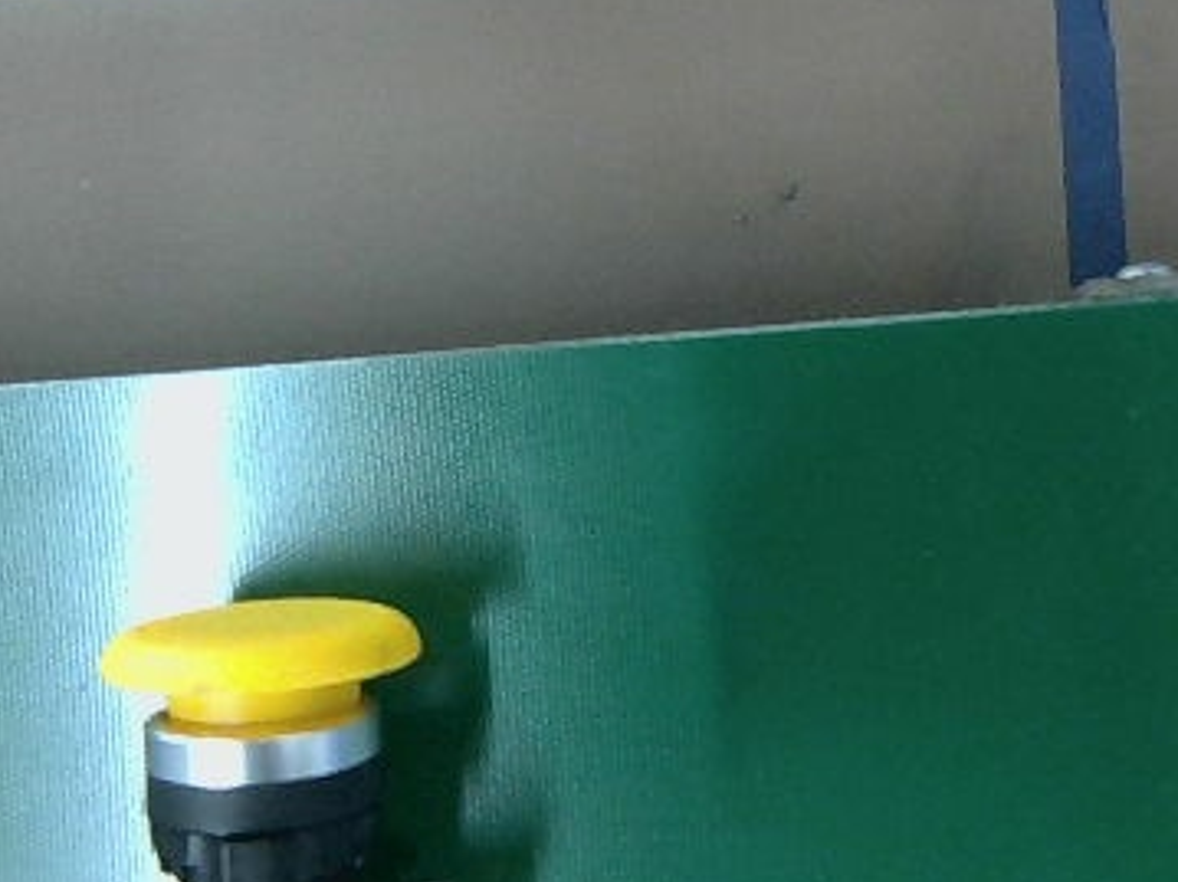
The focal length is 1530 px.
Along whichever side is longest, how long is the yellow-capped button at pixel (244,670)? 4.0 centimetres.
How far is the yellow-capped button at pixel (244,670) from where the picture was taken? 19.6 centimetres.
